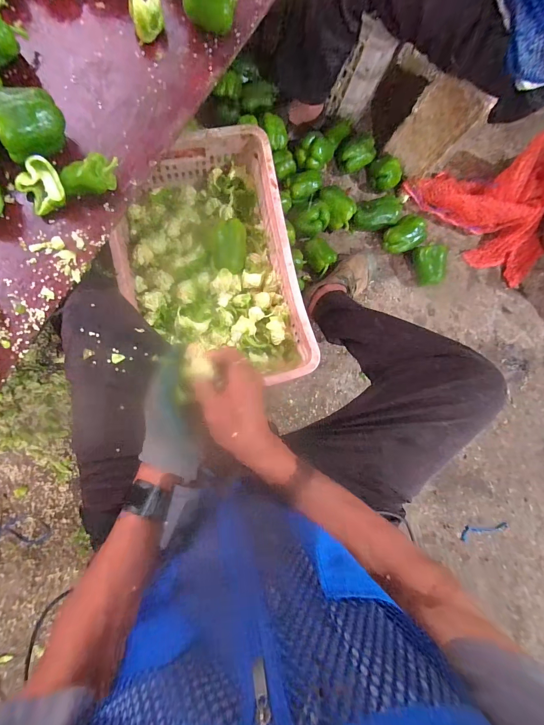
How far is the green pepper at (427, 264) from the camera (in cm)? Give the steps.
Endpoints: (429, 242), (429, 285)
Actual size: about 12.3 cm
Size in the image = 285 - 242 = 43 px
Focal length: about 320 px
Depth = focal length * actual size / size in the image = 320 * 12.3 / 43 = 91.5 cm
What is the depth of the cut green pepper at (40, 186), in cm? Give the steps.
Endpoints: (25, 160), (63, 207)
Actual size: about 9.4 cm
Size in the image = sqrt((63 - 25)^2 + (207 - 160)^2) = 60 px
Depth = focal length * actual size / size in the image = 320 * 9.4 / 60 = 50.1 cm
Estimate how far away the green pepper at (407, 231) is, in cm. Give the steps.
Endpoints: (382, 248), (426, 221)
Actual size: about 14.7 cm
Size in the image = sqrt((426 - 382)^2 + (248 - 221)^2) = 52 px
Depth = focal length * actual size / size in the image = 320 * 14.7 / 52 = 90.5 cm
